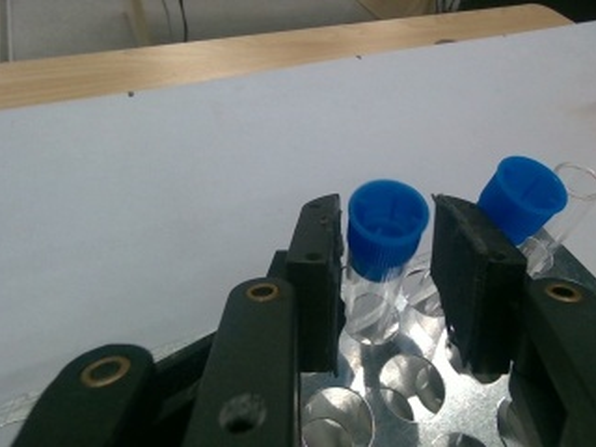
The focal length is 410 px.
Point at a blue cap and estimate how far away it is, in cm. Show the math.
Location: (388, 209)
Edges: (387, 181), (387, 272)
Span in pixels = 272 − 181 = 91 px
Physical span ≈ 1.8 cm
Distance = focal length × physical span ÷ span in pixels = 410 × 1.8 ÷ 91 = 8.1 cm
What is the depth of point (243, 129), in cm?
28.8
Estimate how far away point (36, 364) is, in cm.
16.8
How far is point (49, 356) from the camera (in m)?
0.171
